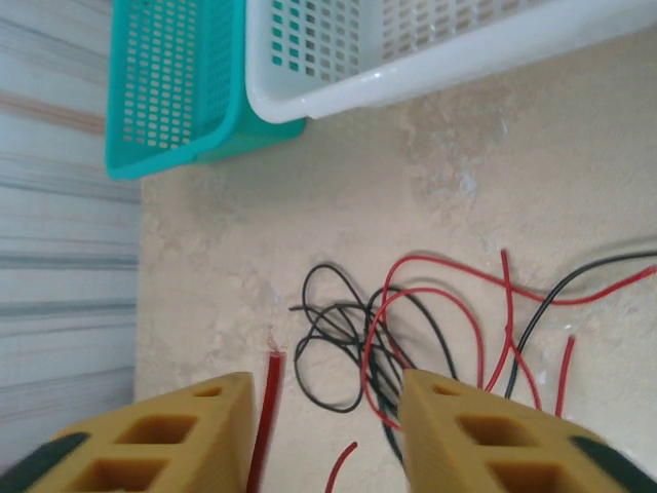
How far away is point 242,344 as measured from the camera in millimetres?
447

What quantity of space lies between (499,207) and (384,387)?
0.530 feet

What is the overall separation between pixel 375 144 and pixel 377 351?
0.170 metres

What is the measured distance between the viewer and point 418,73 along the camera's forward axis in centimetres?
19.4

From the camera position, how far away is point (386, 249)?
12.80 inches

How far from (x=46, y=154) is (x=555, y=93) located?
67.6 centimetres

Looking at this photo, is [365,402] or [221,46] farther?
[221,46]

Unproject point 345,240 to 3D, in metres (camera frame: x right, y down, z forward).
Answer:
(0.017, -0.003, 0.354)

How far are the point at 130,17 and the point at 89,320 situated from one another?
1.486ft

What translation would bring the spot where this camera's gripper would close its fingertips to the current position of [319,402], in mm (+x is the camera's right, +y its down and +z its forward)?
(-6, 109, 272)

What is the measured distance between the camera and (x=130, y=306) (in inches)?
27.33

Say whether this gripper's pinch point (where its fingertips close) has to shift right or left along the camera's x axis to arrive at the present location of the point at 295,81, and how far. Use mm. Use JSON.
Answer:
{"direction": "left", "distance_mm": 23}

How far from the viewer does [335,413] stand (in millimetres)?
353

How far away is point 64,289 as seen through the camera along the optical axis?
622 millimetres

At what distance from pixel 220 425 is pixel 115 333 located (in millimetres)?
704

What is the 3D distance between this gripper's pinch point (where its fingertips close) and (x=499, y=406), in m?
0.037

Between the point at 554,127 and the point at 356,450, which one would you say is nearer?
the point at 554,127

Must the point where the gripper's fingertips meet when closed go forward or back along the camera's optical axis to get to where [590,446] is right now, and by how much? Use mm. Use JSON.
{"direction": "back", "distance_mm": 33}

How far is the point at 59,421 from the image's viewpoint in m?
0.609

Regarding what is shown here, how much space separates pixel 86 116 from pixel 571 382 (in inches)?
29.06

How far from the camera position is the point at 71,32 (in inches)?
25.23

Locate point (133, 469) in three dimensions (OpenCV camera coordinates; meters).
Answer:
(-0.029, 0.034, 0.060)

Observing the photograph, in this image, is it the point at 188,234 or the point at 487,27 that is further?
the point at 188,234

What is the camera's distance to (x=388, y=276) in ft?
1.037

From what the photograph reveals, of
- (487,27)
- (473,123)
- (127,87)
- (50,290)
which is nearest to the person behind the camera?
(487,27)

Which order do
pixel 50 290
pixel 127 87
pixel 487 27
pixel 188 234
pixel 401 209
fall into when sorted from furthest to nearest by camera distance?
pixel 50 290
pixel 188 234
pixel 127 87
pixel 401 209
pixel 487 27

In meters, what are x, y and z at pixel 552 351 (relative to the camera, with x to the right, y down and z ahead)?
(0.136, 0.065, 0.241)
